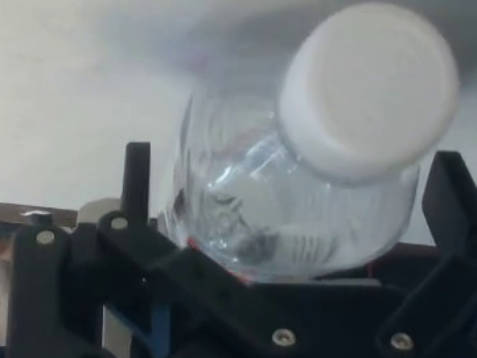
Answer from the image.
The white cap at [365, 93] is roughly 3.4 centimeters across.
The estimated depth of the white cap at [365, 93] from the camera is 15.1 centimeters.
